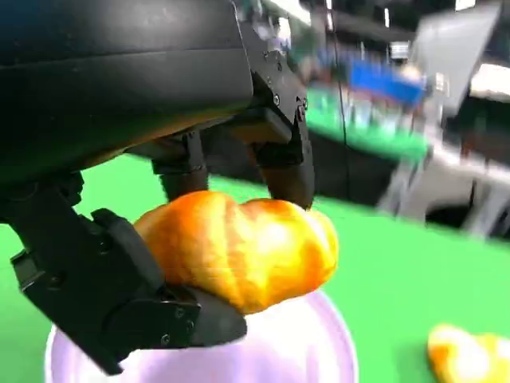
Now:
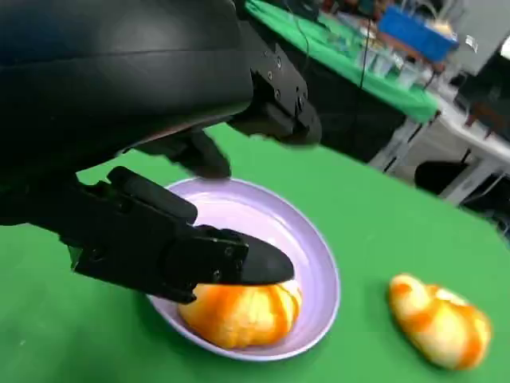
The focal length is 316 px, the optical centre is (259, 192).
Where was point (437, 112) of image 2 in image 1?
[429, 150]
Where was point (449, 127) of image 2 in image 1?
[445, 163]
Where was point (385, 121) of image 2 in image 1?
[378, 169]
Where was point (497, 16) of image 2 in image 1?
[457, 58]
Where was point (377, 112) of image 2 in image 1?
[368, 162]
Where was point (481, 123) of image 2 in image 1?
[476, 152]
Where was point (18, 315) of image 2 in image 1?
out of view
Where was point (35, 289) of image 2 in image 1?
out of view
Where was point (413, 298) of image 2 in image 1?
[466, 358]
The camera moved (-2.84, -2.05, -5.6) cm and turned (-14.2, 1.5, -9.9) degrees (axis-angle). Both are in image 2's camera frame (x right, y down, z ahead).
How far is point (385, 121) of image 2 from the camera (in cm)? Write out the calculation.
Match in image 1: (378, 169)
Lens distortion: small
With the camera's turn undone = (378, 169) rotated by (14.2, -1.5, 9.9) degrees = (383, 110)
Shift in y = 110 - 121 = -11 px
Pixels from centre = 110 - 192 = -82 px
Depth = (focal length * move down - pixels from centre * move ahead) / shift = (316 * (-2.05) - (-82) * (-5.6)) / (-11) = (-647.8 - 459.2) / (-11) = -1107 / (-11) = 100.6 cm
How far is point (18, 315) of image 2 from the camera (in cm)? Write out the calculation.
Match in image 1: out of view, so can't triangulate
Estimated depth ≈ 20.3 cm
